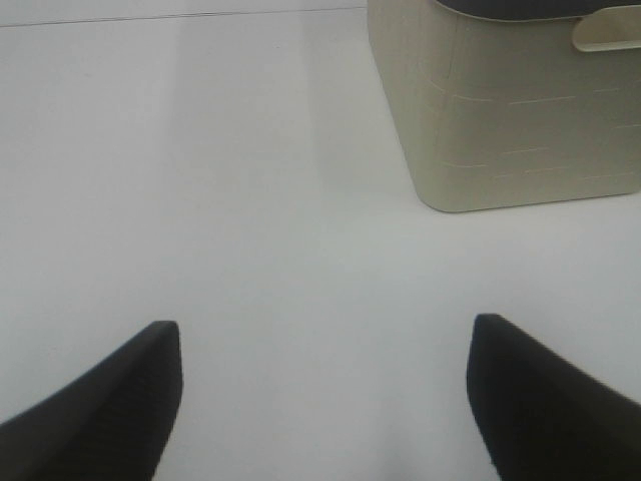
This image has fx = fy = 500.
From the camera's point of view, which is nearer: the bare white table at (201,180) or the point at (218,325)? The point at (218,325)
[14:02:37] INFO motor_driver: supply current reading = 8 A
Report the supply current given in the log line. The supply current is 8 A.
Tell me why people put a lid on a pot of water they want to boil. A lid traps heat and steam, so the water boils faster.
Estimate depth: the point at (44,258). I need it in cm. 42 centimetres
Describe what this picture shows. A beige bin with a cutout handle sits on a plain white surface, with two dark gripper fingers reaching in from the bottom corners.
Find the depth of the beige bin at (501,111). I need it in cm. 34 centimetres
How far is the point at (45,289) from where the picture was taken in cm? 40 centimetres
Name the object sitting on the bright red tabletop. The tabletop is white; a bin is on it.
